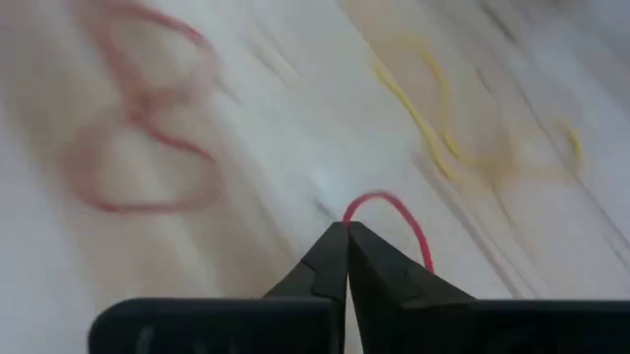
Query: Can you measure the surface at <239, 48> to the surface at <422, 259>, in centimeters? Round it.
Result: 14 centimeters.
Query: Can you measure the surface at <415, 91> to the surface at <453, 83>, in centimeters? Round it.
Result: 2 centimeters.
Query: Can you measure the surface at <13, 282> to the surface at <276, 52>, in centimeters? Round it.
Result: 16 centimeters.
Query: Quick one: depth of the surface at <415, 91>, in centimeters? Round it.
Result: 17 centimeters.
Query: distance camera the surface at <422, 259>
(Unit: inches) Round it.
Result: 6 inches.
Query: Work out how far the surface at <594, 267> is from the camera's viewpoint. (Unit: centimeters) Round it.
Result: 16 centimeters.
